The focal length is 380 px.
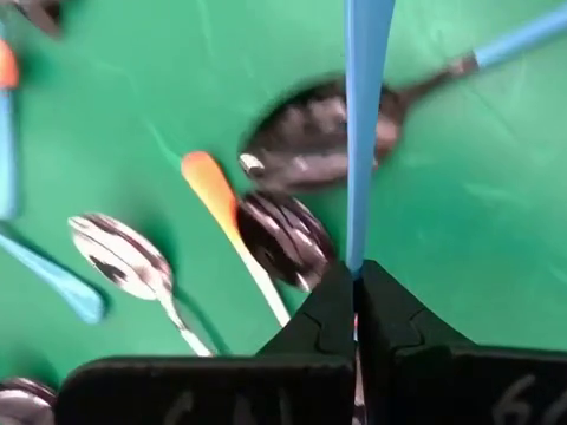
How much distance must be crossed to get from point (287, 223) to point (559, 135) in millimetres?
107

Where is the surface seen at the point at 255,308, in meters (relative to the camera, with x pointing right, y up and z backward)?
(-0.013, -0.047, -0.189)

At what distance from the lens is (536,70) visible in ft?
0.431

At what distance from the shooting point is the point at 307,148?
0.494 ft

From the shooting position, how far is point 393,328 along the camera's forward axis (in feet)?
0.218

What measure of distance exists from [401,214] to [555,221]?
0.056 meters

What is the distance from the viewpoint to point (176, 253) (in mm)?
202

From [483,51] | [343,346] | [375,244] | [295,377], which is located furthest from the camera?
[375,244]

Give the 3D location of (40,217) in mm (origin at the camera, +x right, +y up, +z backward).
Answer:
(-144, -3, -236)

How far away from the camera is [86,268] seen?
0.748 ft

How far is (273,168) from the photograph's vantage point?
0.154m

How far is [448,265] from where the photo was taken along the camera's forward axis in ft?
0.498

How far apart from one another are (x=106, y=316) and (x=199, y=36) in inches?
6.42

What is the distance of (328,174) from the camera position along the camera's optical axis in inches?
6.04

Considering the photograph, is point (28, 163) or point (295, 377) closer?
point (295, 377)

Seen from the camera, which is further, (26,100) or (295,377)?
(26,100)

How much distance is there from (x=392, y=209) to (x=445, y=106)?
0.148 feet
